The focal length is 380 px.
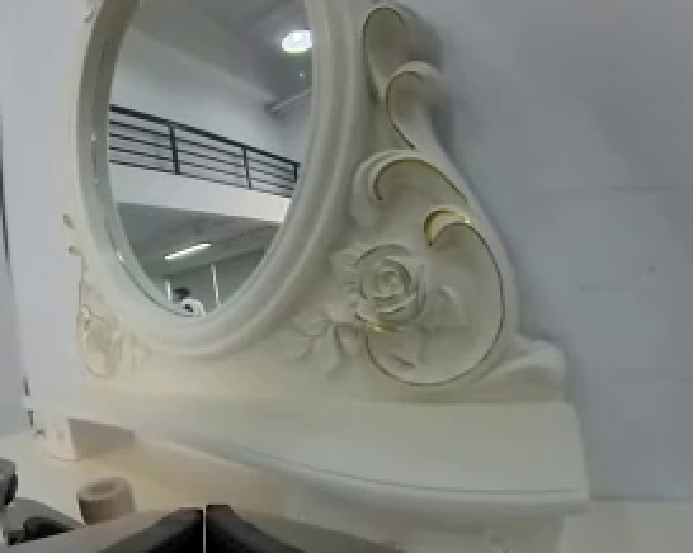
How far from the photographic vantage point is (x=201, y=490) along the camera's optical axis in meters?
0.347

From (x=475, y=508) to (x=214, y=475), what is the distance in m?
0.317

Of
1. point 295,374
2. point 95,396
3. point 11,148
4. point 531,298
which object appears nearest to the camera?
point 531,298

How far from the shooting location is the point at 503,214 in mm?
309

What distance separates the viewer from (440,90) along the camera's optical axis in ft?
1.008

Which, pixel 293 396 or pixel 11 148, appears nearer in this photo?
pixel 293 396

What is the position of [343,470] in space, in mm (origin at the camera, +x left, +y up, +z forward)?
(-4, -113, 215)

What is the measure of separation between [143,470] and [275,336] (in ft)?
0.838

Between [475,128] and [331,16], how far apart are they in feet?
0.499

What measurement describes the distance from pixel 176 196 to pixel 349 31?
321 mm

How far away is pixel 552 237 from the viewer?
29.4cm

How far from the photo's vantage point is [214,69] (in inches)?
17.88

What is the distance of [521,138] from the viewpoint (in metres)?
0.300

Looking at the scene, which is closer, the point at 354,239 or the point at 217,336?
the point at 354,239

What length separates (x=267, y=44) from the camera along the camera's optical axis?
1.324 ft

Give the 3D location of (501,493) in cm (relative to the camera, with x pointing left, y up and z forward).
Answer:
(-7.7, -9.6, 16.9)

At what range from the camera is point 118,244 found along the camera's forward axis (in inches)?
21.09

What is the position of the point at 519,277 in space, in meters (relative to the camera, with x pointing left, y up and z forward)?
(-0.131, 0.000, 0.304)

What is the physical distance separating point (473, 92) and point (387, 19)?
0.088 m

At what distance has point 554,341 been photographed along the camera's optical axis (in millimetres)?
290

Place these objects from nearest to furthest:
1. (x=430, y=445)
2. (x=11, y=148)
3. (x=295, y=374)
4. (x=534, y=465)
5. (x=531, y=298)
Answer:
1. (x=534, y=465)
2. (x=430, y=445)
3. (x=531, y=298)
4. (x=295, y=374)
5. (x=11, y=148)

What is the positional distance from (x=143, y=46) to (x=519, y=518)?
0.719m

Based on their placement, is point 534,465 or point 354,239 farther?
point 354,239
